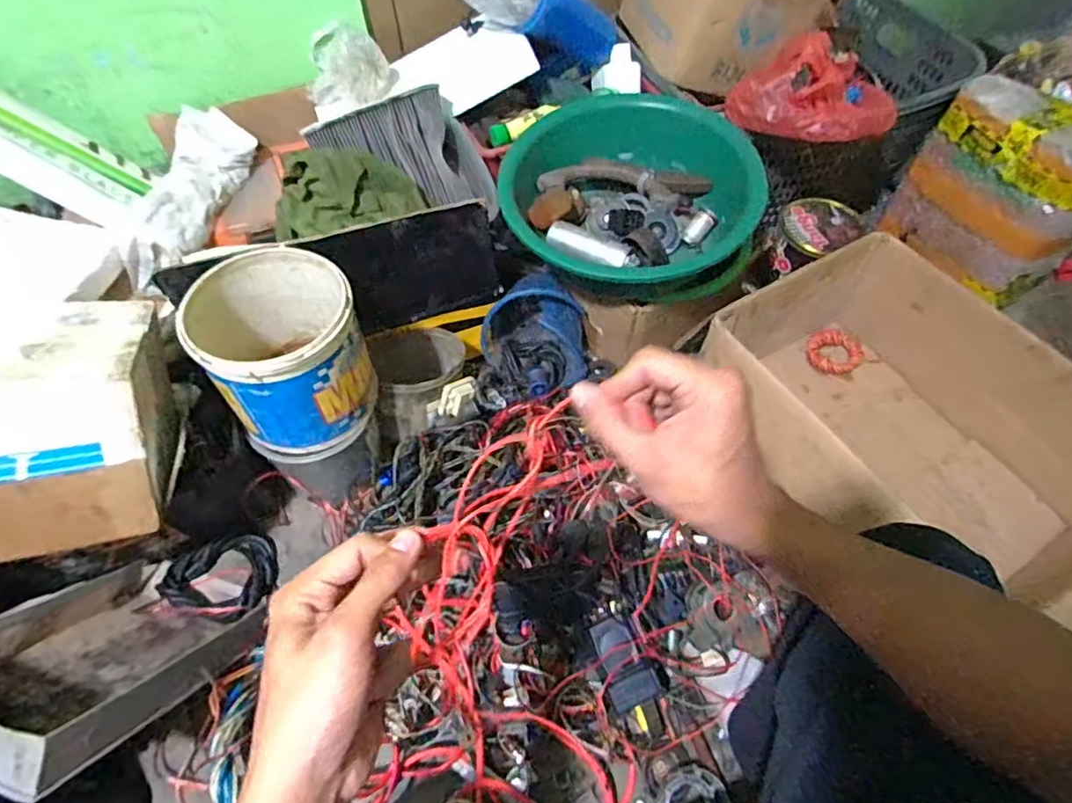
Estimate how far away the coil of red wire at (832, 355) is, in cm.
103.8
